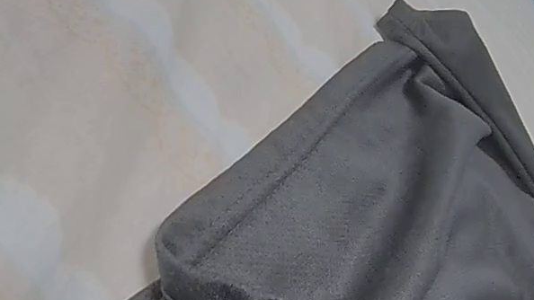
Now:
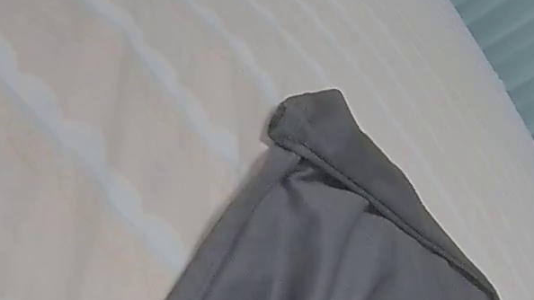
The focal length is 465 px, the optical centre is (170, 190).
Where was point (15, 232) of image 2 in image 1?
[36, 97]
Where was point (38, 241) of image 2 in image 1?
[67, 113]
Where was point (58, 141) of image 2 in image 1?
[111, 11]
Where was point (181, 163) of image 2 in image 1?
[268, 71]
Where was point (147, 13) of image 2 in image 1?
out of view
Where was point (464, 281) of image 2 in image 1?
out of view
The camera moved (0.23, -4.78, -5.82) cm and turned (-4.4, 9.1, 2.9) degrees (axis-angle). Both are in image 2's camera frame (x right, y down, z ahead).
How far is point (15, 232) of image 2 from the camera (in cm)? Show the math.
Same point in image 1: (36, 97)
Lens distortion: small
Without the rotation = (36, 97) rotated by (4.4, -9.1, -2.9) degrees = (-58, 61)
Disparity in y = 61 - 232 = -171 px
Pixels from centre = 61 - 190 = -129 px
Depth = (focal length * move down - pixels from centre * move ahead) / disparity = (465 * (-4.78) - (-129) * (-5.82)) / (-171) = (-2222.7 - 750.78) / (-171) = -2973.48 / (-171) = 17.4 cm
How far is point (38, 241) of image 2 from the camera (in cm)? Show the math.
Same point in image 1: (67, 113)
Lens distortion: small
Without the rotation = (67, 113) rotated by (4.4, -9.1, -2.9) degrees = (-21, 78)
Disparity in y = 78 - 241 = -163 px
Pixels from centre = 78 - 190 = -112 px
Depth = (focal length * move down - pixels from centre * move ahead) / disparity = (465 * (-4.78) - (-112) * (-5.82)) / (-163) = (-2222.7 - 651.84) / (-163) = -2874.54 / (-163) = 17.6 cm
